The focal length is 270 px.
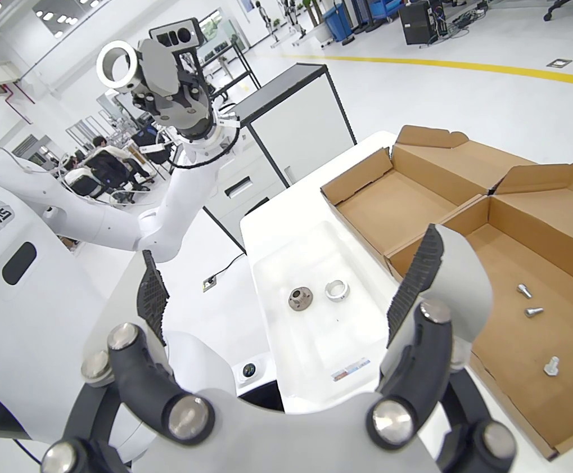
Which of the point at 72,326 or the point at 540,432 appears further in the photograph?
the point at 72,326

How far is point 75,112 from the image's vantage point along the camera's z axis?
4.97 metres

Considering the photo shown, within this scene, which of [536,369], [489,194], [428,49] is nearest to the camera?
[536,369]

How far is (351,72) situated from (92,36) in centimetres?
438.8

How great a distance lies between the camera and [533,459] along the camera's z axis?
266 millimetres

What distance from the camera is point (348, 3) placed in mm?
4013

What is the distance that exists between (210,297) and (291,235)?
148.1 cm

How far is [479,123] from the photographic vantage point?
5.881 feet

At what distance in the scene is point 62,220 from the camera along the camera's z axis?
1.521ft

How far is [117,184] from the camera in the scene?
148.58 inches

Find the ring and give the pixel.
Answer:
(116, 67)

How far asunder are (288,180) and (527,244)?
846 millimetres

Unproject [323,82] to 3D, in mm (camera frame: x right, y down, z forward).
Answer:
(121, -538, 931)

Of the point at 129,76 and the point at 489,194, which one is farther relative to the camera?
the point at 489,194

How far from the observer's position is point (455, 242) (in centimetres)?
8.9

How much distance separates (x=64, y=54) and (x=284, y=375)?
21.377 feet

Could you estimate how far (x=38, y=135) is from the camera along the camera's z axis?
4.89 metres

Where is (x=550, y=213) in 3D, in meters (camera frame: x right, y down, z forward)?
(0.417, -0.036, 0.393)
